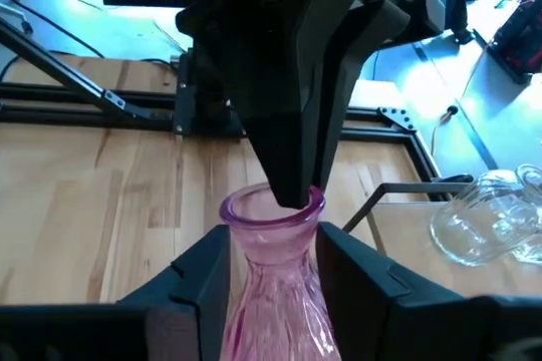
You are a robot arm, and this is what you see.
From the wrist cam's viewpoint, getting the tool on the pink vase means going down.
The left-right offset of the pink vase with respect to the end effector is 4 mm right.
